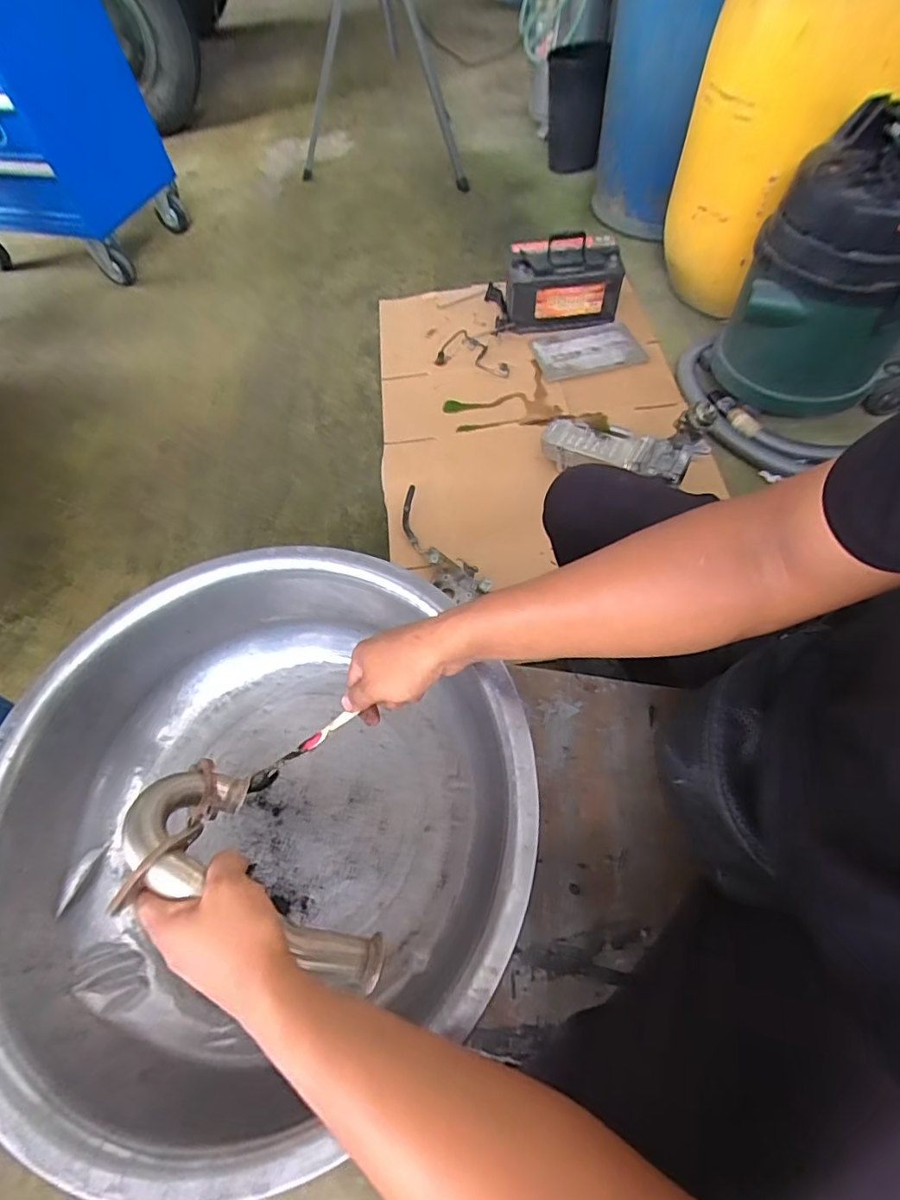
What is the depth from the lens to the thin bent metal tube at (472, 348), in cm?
152.3
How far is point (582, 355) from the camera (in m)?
1.51
